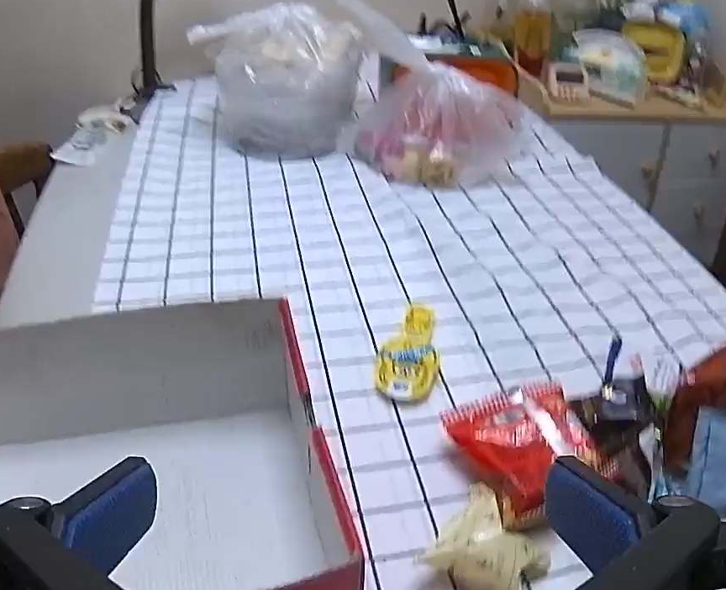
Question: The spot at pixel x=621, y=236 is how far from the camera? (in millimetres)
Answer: 717 millimetres

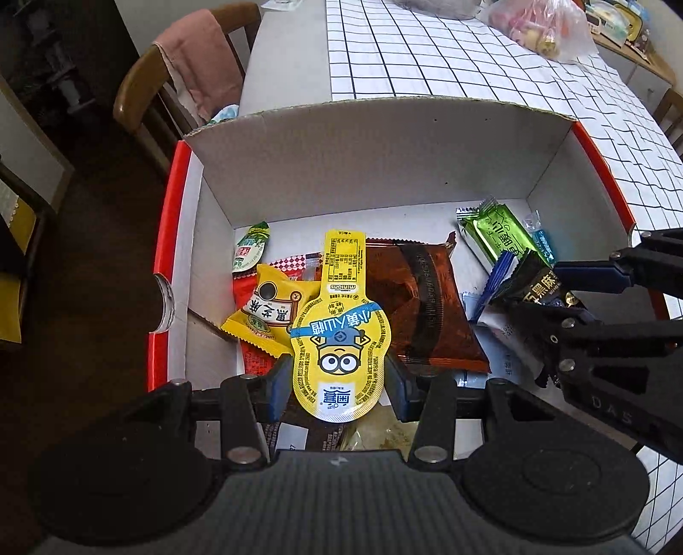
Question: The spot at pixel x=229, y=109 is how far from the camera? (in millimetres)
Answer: 594 millimetres

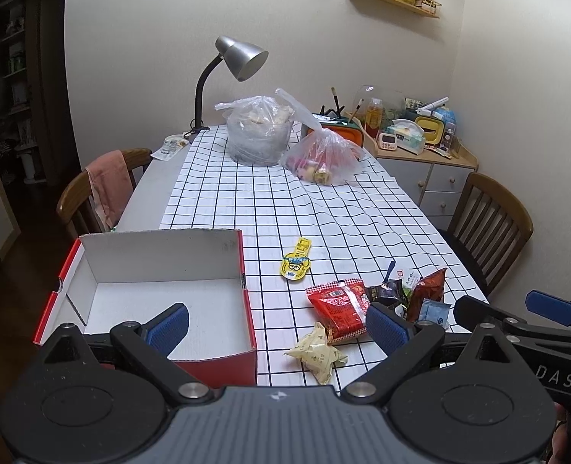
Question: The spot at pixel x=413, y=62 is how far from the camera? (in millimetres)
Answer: 1074 millimetres

